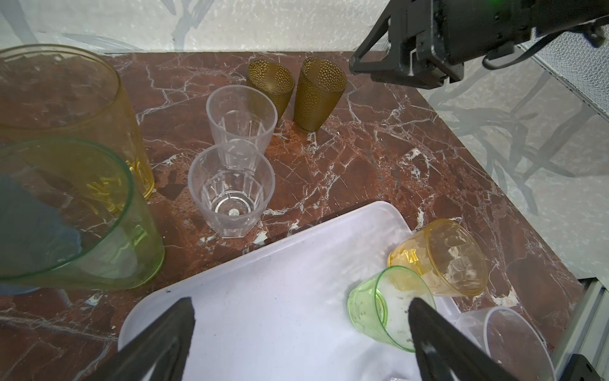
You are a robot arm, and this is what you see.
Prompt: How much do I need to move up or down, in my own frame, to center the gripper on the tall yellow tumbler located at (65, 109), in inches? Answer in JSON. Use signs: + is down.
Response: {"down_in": -2.5}

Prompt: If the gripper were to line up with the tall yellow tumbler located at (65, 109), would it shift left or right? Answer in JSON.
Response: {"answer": "left"}

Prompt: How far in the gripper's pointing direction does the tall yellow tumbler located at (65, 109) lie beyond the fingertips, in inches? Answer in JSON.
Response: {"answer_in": 5.0}

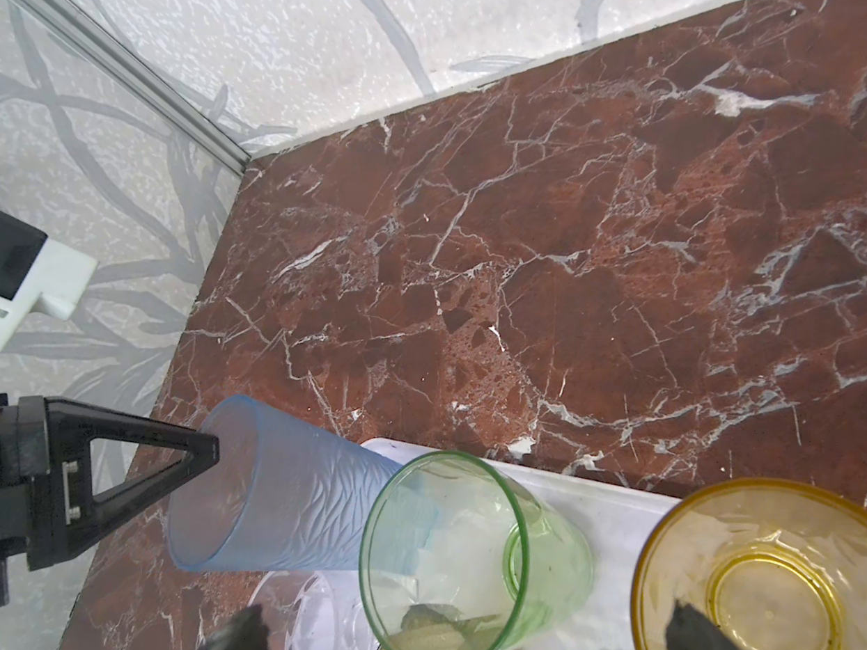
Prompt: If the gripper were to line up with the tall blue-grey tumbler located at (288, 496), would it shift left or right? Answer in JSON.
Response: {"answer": "left"}

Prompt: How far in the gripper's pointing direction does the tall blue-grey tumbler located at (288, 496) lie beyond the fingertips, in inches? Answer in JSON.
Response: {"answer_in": 4.9}

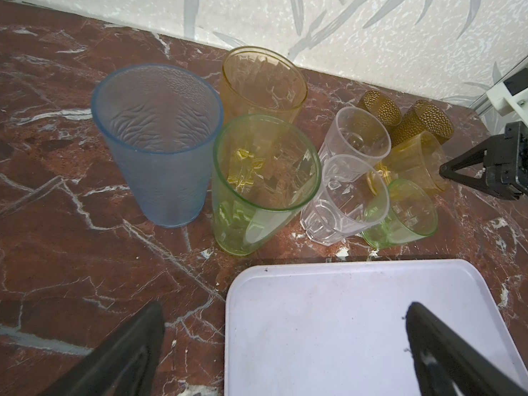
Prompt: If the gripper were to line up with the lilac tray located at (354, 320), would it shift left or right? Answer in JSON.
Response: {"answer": "right"}

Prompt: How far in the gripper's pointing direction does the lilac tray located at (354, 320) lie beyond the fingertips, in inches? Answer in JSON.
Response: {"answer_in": 4.6}

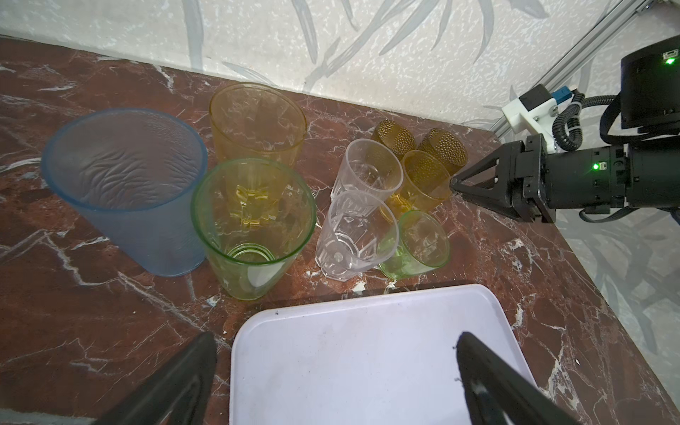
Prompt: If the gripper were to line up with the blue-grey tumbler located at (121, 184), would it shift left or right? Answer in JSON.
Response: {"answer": "left"}

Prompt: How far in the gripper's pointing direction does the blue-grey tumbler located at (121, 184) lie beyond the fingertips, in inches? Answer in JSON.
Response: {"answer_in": 5.0}

